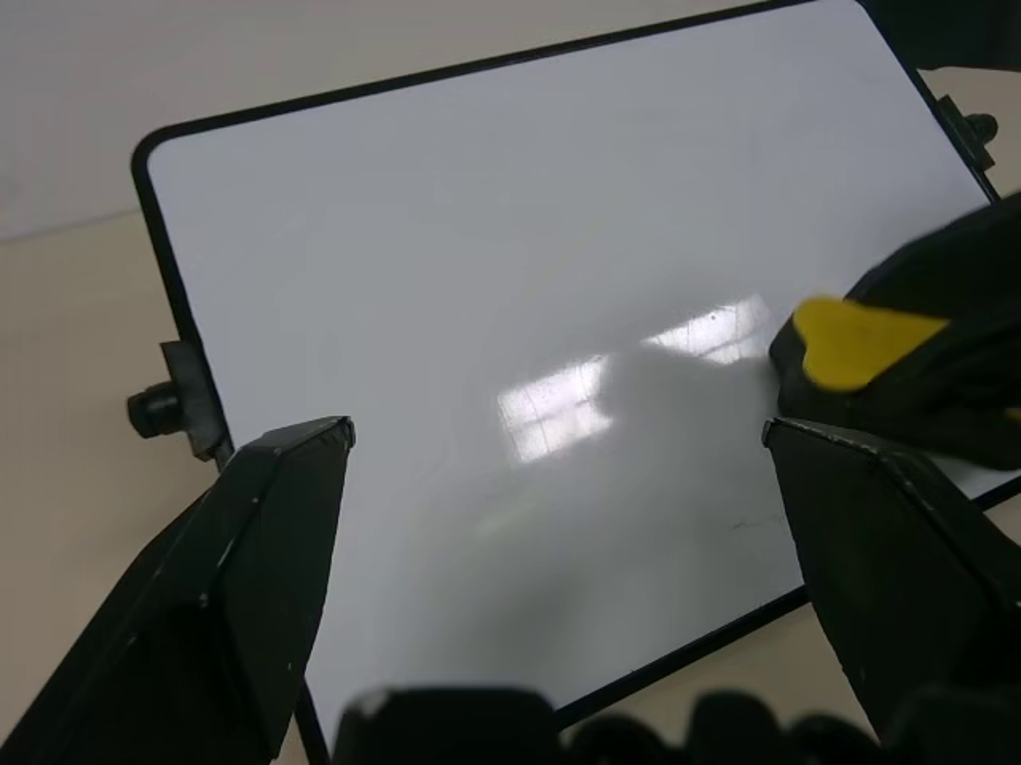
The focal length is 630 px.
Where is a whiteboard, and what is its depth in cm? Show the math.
Position in the image: (533, 266)
Edges: (536, 60), (654, 659)
Span in pixels = √((654 - 536)² + (659 - 60)²) = 611 px
Physical span ≈ 19.4 cm
Depth = focal length × physical span / span in pixels = 630 × 19.4 / 611 = 20.0 cm
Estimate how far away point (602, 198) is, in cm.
20.2
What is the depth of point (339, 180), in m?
0.194
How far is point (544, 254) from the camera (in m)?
0.194
